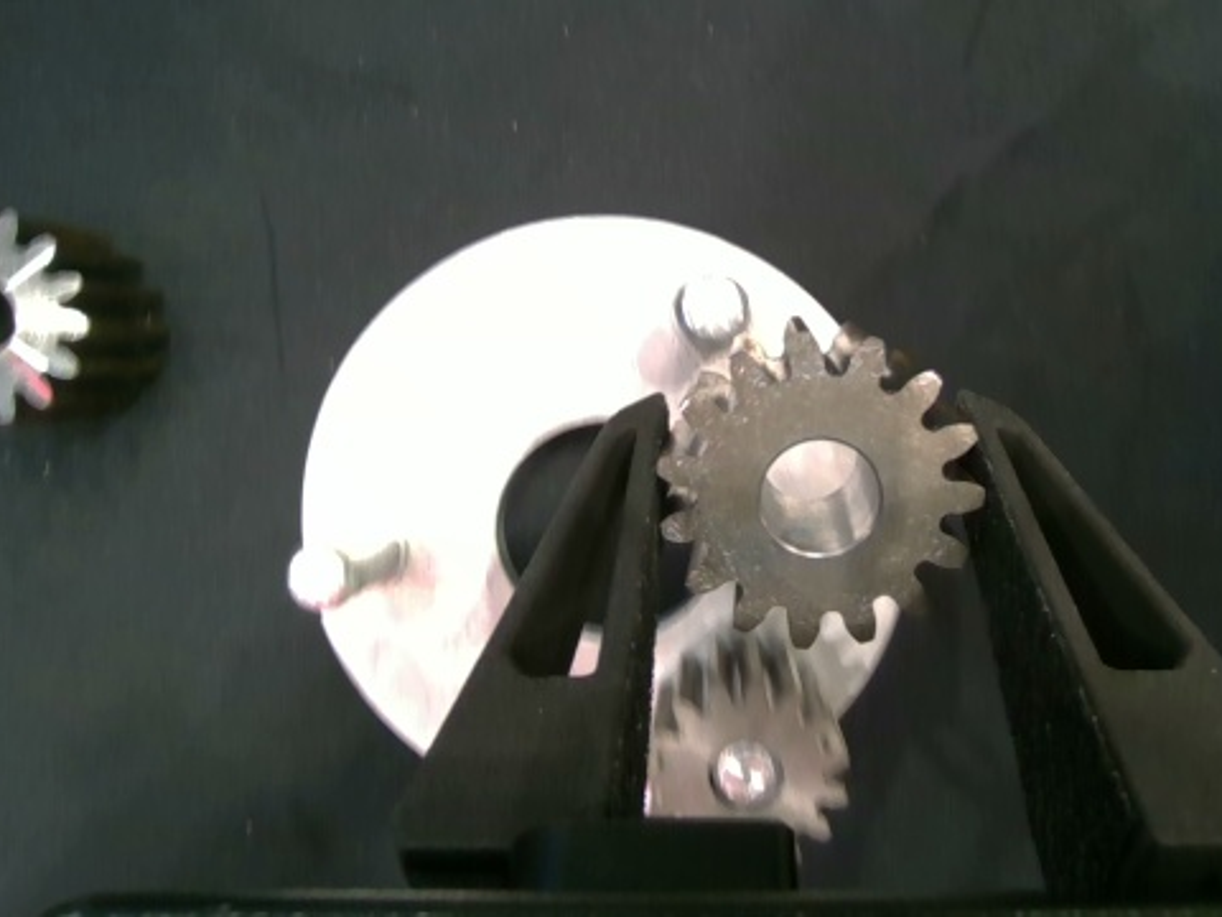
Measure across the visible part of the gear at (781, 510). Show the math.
Real size ~ 3.9 cm
Edges: (687, 583), (938, 391)
Size in pixels = sqrt((938 - 687)**2 + (583 - 391)**2) = 316 px
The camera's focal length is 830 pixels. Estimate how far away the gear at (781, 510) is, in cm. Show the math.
Distance = focal length * real size / size in pixels = 830 * 3.9 / 316 = 10.2 cm
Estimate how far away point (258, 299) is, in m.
0.189
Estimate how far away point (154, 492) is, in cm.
19.3
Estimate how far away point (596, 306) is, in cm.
18.4
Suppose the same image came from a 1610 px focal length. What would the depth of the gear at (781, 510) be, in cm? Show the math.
Distance = focal length * real size / size in pixels = 1610 * 3.9 / 316 = 19.9 cm
